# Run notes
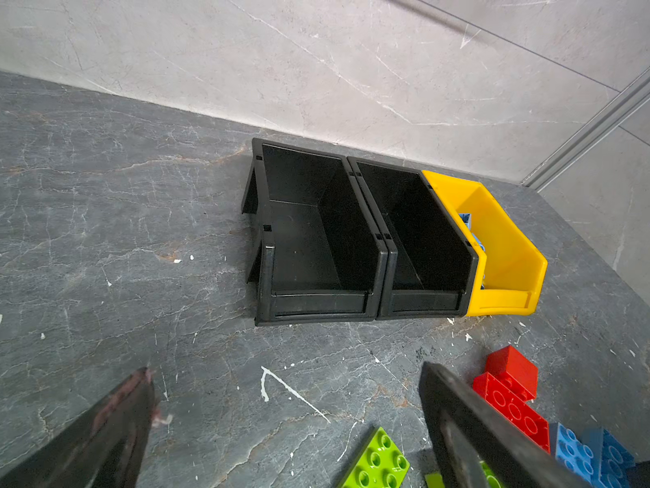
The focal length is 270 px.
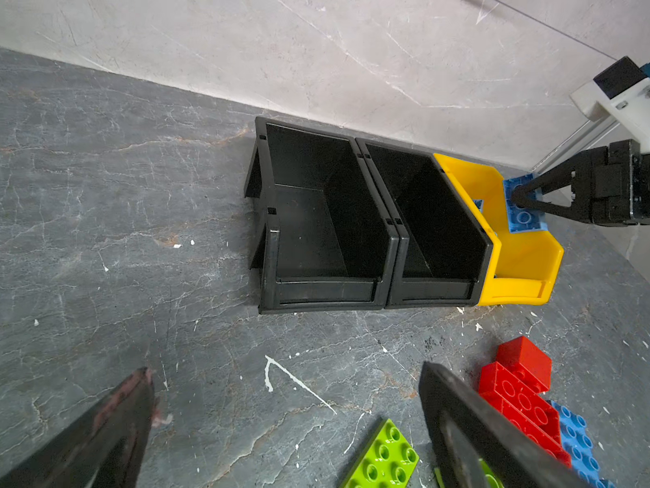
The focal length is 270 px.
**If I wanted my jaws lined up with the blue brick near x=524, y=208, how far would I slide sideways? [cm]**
28.1 to the right

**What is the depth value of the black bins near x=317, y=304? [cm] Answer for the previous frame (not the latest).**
24.7

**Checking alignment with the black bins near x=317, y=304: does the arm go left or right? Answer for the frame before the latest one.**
right

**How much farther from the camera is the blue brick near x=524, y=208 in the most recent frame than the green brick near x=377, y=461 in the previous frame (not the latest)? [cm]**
11.0

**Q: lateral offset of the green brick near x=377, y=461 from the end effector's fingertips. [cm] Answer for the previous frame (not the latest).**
6.9 to the right

